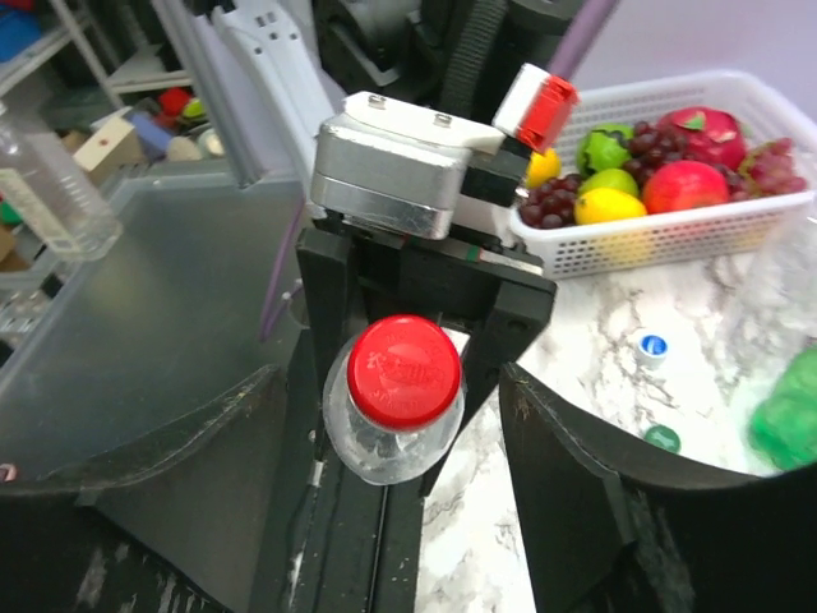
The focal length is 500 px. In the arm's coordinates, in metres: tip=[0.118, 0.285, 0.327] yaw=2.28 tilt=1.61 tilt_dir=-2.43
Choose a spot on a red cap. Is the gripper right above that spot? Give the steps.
Red cap: pixel (404, 373)
Spot straight below the gripper: (391, 375)
Offset right in the picture ≈ 0.006 m
Offset up in the picture ≈ -0.007 m
Picture right, in the arm's axes = (cos(yaw), sin(yaw)) = (cos(2.28), sin(2.28)) = (-0.651, 0.759)
Picture up, in the arm's axes = (-sin(yaw), cos(yaw)) = (-0.759, -0.651)
Move = offset right × picture right + offset up × picture up = 0.006 × (-0.651, 0.759) + (-0.007) × (-0.759, -0.651) = (0.001, 0.009) m
Target = tip + move = (0.118, 0.285) + (0.001, 0.009) = (0.119, 0.294) m
Distance to move = √(0.001² + 0.009²) = 0.009 m
Lined up (within 0.02 m)? 0.009 < 0.02, so yes
